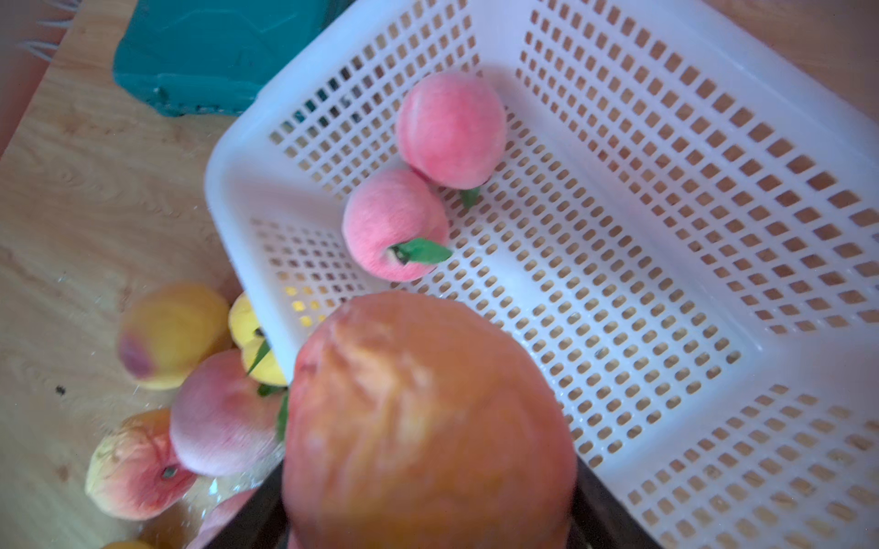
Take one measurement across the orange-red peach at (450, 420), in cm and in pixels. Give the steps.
Physical size ~ 6.6 cm
Edges: (289, 420), (565, 420)
Apparent size = 565 - 289 = 276 px
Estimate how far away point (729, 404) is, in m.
0.193
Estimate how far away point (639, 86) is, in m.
0.184
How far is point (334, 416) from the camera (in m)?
0.064
